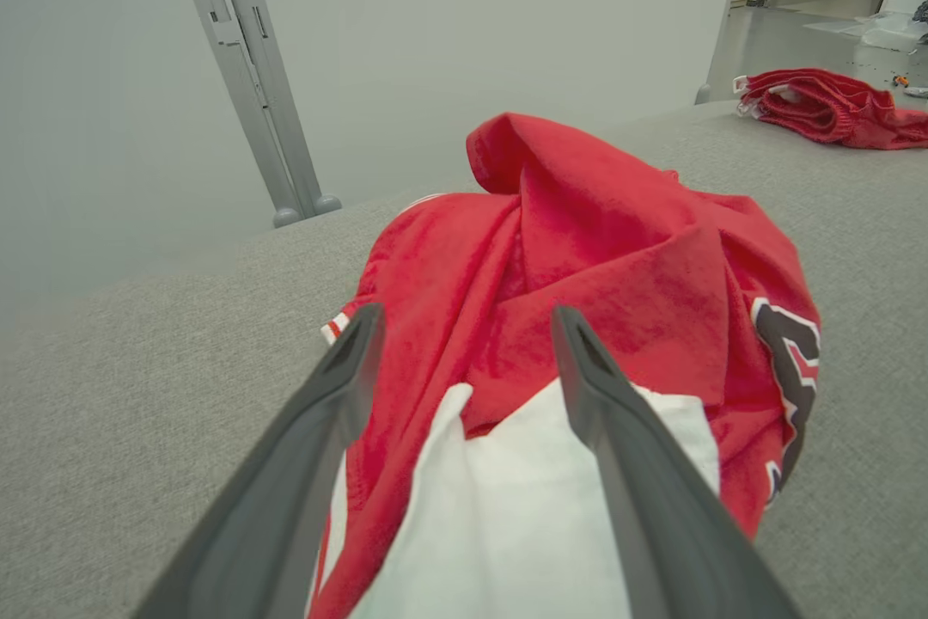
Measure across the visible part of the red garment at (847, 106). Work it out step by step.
Actual span ≈ 5.5 cm
Endpoints: (838, 142), (855, 79)
Span in the image = √((855 − 838)² + (142 − 79)²) = 65 px
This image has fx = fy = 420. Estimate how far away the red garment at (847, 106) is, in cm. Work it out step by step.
Distance = focal length × actual span ÷ span in the image = 420 × 5.5 ÷ 65 = 35.5 cm
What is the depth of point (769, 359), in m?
0.158
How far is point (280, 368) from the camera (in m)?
0.213
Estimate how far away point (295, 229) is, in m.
0.345
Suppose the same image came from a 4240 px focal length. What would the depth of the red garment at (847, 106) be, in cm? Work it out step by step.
Distance = focal length × actual span ÷ span in the image = 4240 × 5.5 ÷ 65 = 358.8 cm
